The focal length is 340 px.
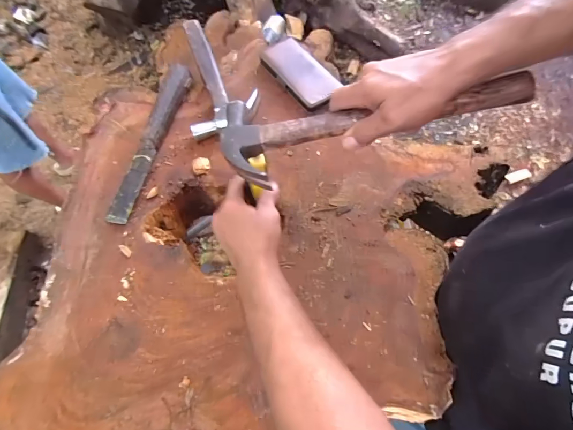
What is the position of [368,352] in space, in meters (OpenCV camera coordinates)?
(0.103, 0.173, 0.427)

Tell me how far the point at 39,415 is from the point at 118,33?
2.084 metres

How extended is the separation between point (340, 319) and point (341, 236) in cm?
11.7

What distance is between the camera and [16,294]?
4.306 feet

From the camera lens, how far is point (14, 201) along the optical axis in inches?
58.05

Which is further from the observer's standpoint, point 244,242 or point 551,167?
point 551,167

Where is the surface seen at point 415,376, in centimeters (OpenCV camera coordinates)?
(15.6, 19.6, 41.2)

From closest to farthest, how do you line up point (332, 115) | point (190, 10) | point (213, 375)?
point (332, 115)
point (213, 375)
point (190, 10)

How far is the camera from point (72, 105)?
1774mm

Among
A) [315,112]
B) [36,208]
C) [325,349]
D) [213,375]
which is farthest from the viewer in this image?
[36,208]

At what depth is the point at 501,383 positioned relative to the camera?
0.784ft

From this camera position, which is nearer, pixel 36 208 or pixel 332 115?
pixel 332 115

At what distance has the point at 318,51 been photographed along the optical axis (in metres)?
0.647

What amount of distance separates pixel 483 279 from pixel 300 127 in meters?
0.237

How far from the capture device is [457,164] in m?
0.533

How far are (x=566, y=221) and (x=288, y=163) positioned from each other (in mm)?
368

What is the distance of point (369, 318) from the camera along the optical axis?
0.444 metres

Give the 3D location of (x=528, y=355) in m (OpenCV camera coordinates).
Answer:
(0.151, 0.087, 0.213)

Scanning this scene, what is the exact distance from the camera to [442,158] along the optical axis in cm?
54.0

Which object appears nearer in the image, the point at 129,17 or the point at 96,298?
the point at 96,298

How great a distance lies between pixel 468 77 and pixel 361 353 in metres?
0.329

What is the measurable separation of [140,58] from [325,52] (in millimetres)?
1658

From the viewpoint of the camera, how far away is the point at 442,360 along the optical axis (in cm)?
41.7
